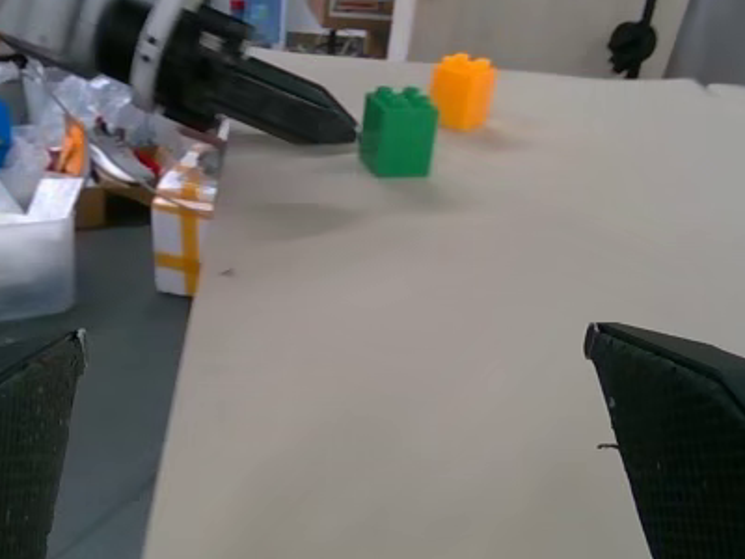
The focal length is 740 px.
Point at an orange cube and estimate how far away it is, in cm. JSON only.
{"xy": [460, 88], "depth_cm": 47.7}
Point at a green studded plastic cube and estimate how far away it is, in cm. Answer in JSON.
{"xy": [399, 133], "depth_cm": 38.7}
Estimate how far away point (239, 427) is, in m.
0.223
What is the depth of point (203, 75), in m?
0.379
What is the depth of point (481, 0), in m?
1.094
